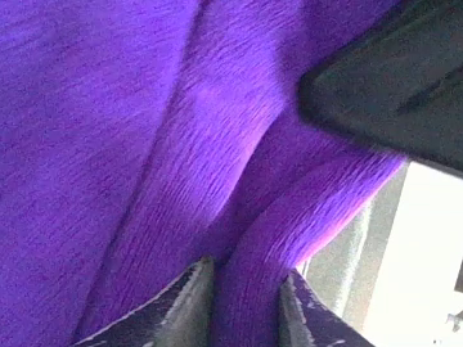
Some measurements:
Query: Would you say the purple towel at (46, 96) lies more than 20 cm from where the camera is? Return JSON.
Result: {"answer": false}
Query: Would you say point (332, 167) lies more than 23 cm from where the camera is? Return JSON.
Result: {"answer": false}
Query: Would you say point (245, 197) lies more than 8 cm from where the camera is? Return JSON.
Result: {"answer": true}
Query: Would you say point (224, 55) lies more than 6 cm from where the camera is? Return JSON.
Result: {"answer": true}
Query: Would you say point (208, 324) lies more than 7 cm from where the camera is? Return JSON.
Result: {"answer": true}
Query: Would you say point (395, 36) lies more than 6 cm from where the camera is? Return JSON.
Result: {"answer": true}
